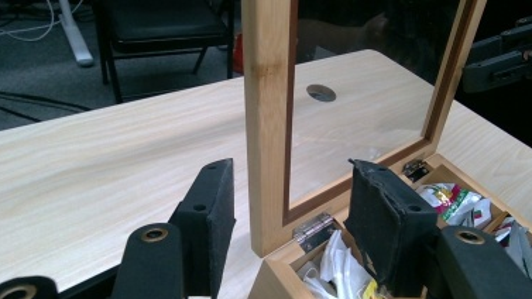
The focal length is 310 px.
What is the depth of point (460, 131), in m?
0.50
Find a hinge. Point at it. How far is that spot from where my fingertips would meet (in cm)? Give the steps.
Where the fingertips would meet: pixel (296, 186), depth ≈ 11.2 cm
Hinge: pixel (315, 230), depth ≈ 22.0 cm
Forward = object depth − fingertip depth = 22.0 − 11.2 = 10.8 cm
Right of the fingertips ≈ 2.4 cm
Down from the fingertips ≈ 3.8 cm
Distance = √(forward² + right² + down²) = √(10.8² + 2.4² + 3.8²) = 11.7 cm
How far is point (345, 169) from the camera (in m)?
0.24
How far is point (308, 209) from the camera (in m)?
0.21
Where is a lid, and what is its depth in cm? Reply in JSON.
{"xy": [354, 64], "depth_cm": 18.8}
